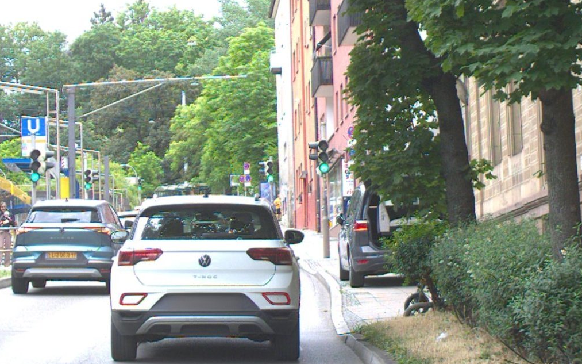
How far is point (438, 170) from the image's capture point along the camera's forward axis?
20.4 meters

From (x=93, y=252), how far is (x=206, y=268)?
13.9m

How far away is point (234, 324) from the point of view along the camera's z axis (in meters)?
17.2

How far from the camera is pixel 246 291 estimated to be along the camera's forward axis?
1719 cm

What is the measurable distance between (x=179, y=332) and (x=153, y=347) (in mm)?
961

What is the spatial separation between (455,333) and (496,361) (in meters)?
2.62

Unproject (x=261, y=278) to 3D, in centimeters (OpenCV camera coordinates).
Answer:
(-25, 84, 1723)

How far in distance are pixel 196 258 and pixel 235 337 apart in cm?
77

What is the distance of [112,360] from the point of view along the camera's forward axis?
18337 mm

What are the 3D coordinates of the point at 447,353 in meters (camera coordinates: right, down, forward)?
(1.29, 1.41, 16.28)

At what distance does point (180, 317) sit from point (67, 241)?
46.5 feet

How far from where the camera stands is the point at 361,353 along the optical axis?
19.2 meters

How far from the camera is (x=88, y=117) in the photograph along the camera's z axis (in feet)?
210

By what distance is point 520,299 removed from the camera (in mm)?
13854

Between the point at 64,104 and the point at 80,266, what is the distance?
26734mm

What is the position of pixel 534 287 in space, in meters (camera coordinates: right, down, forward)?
(1.65, 0.71, 13.46)

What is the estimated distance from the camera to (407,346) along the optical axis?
1803cm

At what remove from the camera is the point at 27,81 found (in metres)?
57.4
